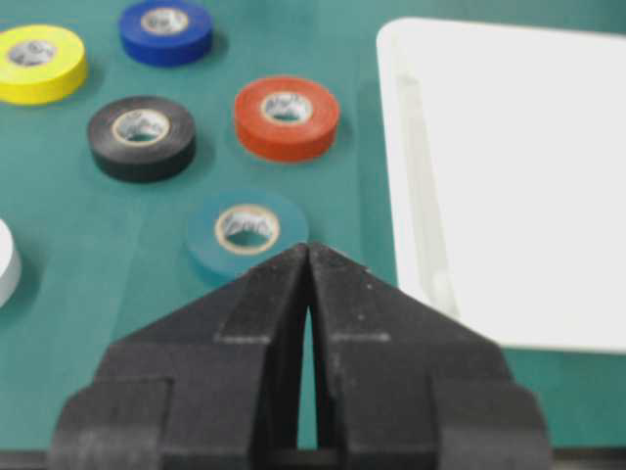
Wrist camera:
[INFO] farther one between the white case at x=509, y=176 and the spot at pixel x=394, y=298: The white case at x=509, y=176
[INFO] excess range of the teal roll at x=246, y=232 relative to the spot at pixel x=200, y=390: 311 mm
[INFO] sensor-to-spot at pixel x=258, y=84 distance: 460 mm
